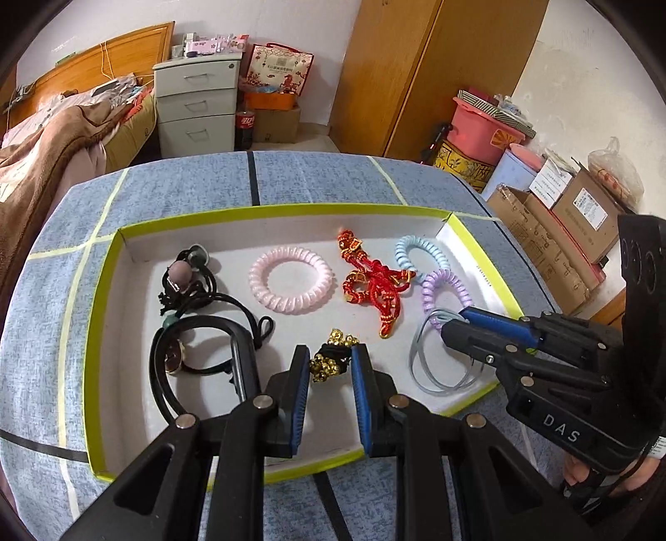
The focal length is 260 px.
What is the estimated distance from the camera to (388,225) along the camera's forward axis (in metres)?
0.205

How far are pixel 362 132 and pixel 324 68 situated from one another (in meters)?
0.639

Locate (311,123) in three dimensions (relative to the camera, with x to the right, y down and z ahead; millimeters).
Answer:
(-116, -1106, 1482)

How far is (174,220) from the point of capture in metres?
0.141

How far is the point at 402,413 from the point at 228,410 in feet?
0.286

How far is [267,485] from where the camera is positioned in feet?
0.309

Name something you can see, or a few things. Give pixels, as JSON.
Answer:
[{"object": "pink coil band", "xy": [291, 279]}, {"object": "red knotted cord", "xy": [375, 287]}]

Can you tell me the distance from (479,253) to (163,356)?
23.8cm

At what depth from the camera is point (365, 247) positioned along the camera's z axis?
0.201 m

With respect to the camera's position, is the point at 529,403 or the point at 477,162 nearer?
the point at 529,403

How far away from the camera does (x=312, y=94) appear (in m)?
1.305

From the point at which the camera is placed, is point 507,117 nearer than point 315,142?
Yes

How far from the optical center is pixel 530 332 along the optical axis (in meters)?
0.121

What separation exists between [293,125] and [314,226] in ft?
4.708

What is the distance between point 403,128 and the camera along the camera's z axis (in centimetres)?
85.6

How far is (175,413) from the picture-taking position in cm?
10.2

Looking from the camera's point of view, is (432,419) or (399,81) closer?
(432,419)

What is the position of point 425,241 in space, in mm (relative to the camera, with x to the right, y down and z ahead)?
(86, -40, 215)
